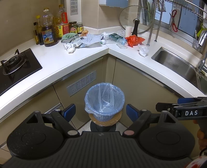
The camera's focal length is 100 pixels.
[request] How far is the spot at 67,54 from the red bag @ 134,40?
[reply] 438 millimetres.
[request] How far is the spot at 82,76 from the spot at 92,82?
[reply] 125 millimetres.
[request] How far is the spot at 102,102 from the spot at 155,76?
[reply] 450 millimetres.
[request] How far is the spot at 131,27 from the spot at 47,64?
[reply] 629 millimetres.
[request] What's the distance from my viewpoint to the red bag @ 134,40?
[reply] 576 millimetres.
